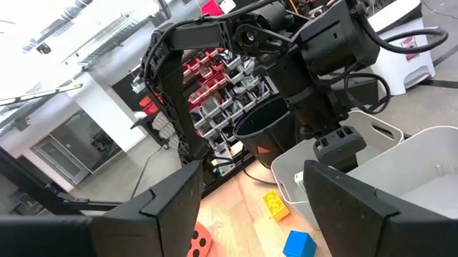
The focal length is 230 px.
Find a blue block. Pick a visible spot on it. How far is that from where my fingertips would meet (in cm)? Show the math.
Where the fingertips would meet: at (252, 169), depth ~ 10.9 cm
Blue block: at (299, 245), depth ~ 33.7 cm
Forward = object depth - fingertip depth = 33.7 - 10.9 = 22.8 cm
Right of the fingertips ~ 9.1 cm
Down from the fingertips ~ 15.2 cm
Distance = sqrt(forward**2 + right**2 + down**2) = sqrt(22.8**2 + 9.1**2 + 15.2**2) = 28.9 cm
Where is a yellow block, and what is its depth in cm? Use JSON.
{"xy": [279, 210], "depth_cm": 43.1}
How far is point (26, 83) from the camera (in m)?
3.737
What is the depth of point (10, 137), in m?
4.420
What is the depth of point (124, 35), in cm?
444.3
